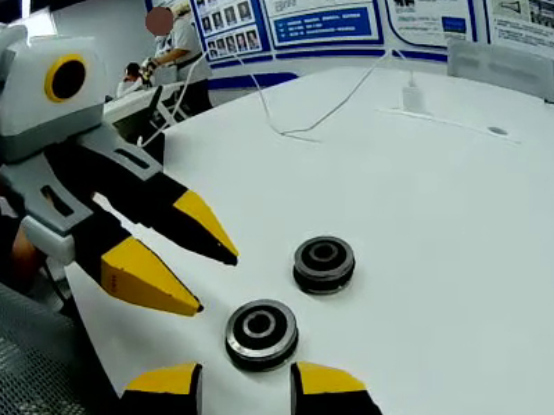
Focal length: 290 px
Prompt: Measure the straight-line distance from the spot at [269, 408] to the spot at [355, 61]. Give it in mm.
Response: 2574 millimeters

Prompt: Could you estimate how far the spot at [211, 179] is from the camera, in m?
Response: 0.38 meters

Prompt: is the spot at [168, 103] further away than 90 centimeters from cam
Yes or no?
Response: yes

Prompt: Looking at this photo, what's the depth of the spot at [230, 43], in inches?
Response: 118 inches

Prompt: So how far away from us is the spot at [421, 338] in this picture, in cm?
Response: 15 centimeters

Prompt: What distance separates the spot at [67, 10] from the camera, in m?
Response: 2.76 meters

